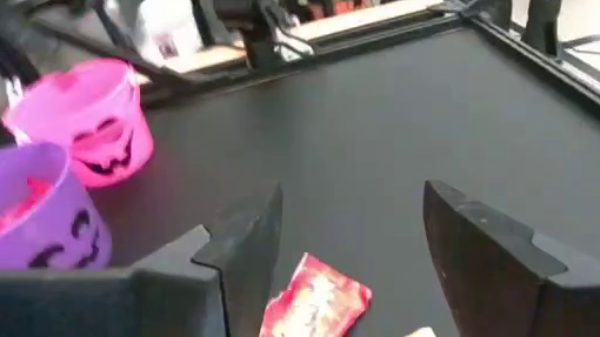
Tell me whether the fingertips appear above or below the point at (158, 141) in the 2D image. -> below
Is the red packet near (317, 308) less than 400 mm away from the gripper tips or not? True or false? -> true
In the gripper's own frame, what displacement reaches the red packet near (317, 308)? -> left by 16 mm, down by 191 mm, forward by 142 mm
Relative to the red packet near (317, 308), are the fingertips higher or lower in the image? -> higher
